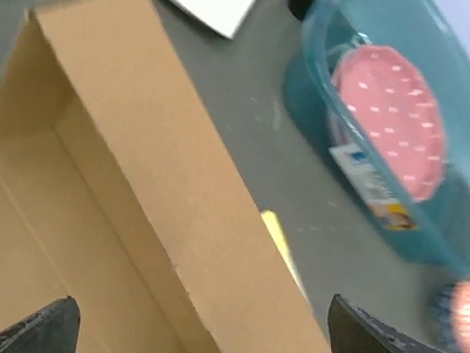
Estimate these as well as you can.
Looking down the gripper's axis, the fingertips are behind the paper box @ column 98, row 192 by 19.9 centimetres.
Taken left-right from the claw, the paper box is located 9.1 centimetres left.
